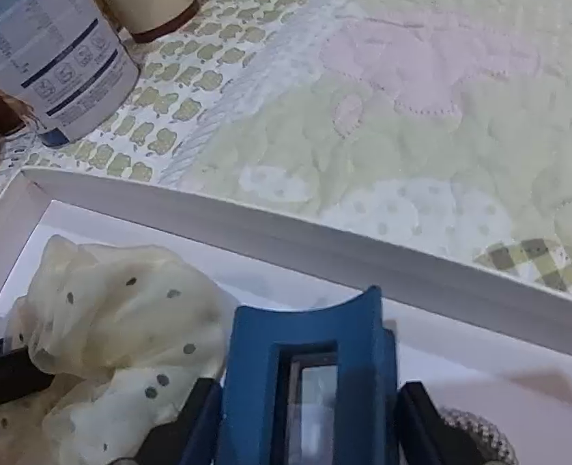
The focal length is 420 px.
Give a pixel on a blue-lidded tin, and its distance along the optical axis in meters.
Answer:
(31, 27), 0.200 meters

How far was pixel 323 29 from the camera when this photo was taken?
25.2 cm

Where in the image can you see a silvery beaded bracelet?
(488, 437)

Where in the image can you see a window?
[307,410]

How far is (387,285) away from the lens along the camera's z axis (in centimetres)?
14.1

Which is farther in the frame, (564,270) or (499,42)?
(499,42)

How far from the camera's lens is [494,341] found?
0.127 m

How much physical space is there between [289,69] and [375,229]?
124 mm

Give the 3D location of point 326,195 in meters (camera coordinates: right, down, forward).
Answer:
(0.017, -0.016, 0.181)

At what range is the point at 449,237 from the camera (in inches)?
6.10

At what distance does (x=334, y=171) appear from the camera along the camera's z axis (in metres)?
0.187

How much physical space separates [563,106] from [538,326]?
12.7cm

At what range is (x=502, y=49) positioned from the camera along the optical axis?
0.669ft

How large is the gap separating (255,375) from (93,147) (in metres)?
0.213

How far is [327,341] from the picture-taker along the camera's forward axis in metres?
0.112

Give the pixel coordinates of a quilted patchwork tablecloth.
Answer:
(495,102)

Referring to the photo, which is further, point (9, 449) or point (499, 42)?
point (499, 42)

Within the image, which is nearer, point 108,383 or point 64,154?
point 108,383

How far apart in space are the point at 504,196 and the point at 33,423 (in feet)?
0.680

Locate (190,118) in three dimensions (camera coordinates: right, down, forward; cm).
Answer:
(-5.7, -6.8, 23.8)

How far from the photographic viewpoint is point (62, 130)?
0.263m
